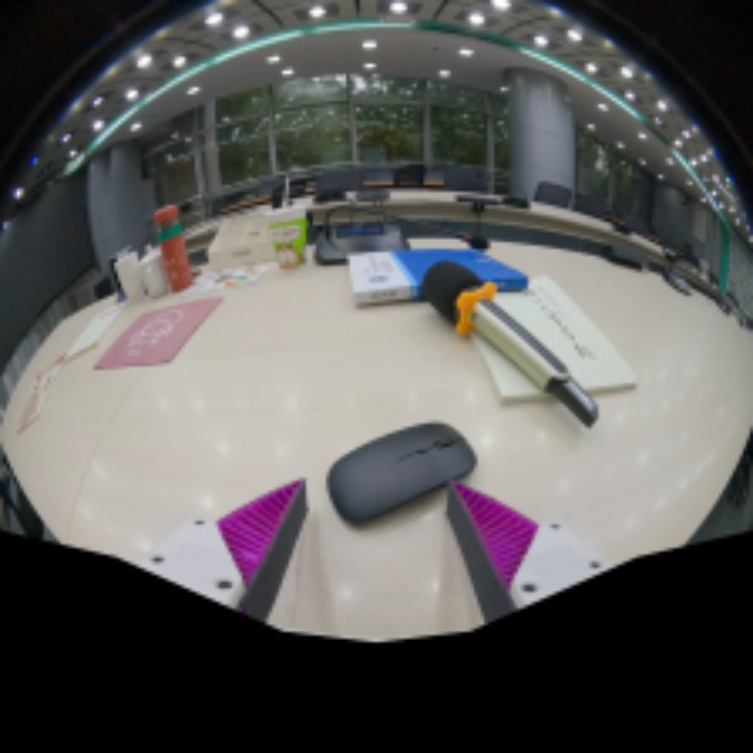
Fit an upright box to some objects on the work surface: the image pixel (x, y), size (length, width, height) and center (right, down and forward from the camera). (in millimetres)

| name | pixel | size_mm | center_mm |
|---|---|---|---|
| black computer mouse | [388, 472] | [104, 51, 22] | [17, 69, 206] |

